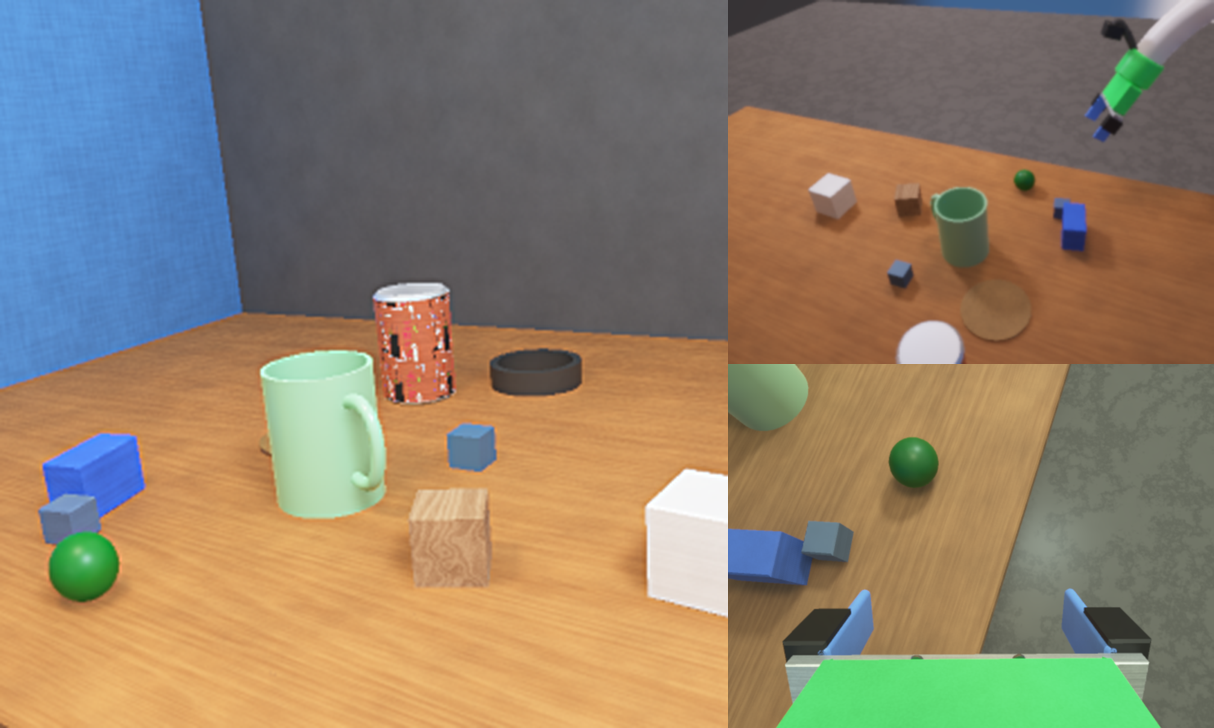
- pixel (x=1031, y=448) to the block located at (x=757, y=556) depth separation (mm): 49
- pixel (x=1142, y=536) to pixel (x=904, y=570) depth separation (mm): 879
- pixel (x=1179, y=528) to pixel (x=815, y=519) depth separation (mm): 848
